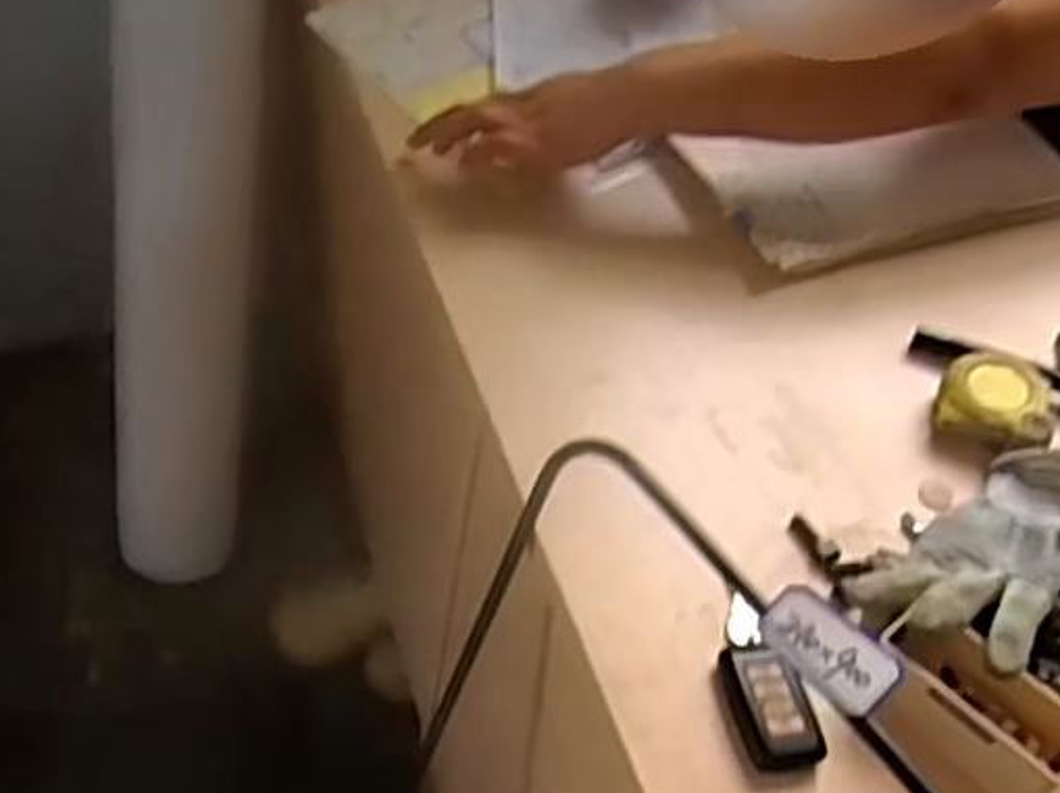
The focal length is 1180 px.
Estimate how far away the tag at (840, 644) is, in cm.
55.1
